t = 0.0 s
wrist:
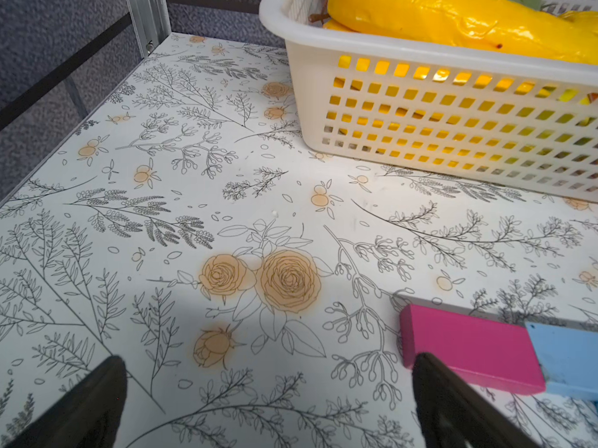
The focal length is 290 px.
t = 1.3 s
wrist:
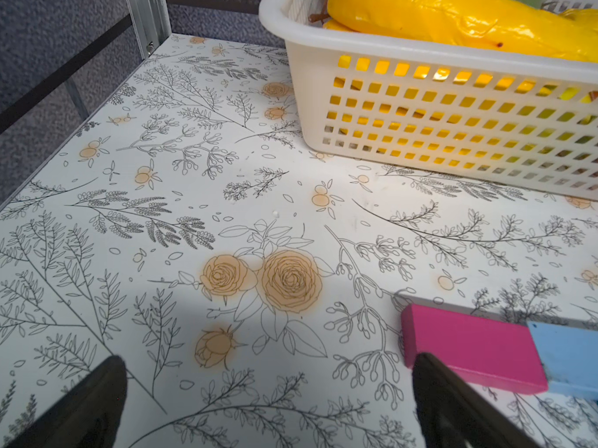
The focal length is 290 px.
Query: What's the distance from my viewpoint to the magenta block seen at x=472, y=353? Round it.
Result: 0.15 m.
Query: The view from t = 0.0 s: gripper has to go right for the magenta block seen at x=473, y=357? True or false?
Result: True.
